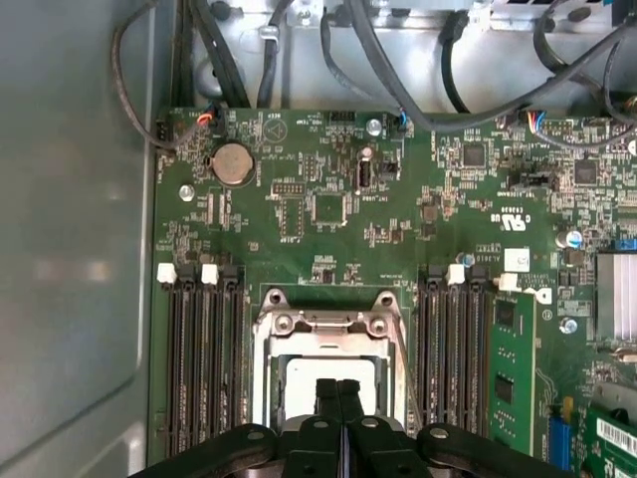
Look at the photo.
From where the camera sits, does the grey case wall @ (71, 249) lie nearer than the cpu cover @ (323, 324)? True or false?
True
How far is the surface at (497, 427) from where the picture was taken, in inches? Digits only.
7.3
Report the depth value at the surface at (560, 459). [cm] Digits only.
19.0
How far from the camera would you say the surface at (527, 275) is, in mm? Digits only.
200
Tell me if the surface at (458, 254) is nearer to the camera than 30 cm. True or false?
True
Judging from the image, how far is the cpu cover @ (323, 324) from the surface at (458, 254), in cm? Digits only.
7.6
